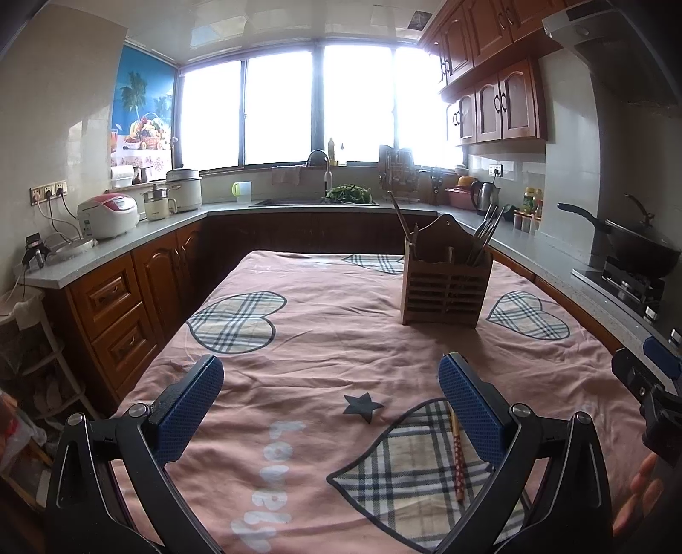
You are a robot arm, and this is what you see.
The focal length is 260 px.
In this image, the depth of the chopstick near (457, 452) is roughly 19.9 cm.
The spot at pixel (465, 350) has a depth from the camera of 35.6 cm.
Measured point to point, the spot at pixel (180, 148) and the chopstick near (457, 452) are 276.9 cm apart.
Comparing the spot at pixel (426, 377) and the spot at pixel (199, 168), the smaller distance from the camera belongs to the spot at pixel (426, 377).
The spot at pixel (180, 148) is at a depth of 200.4 cm.
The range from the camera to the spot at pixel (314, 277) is 61.9 cm.
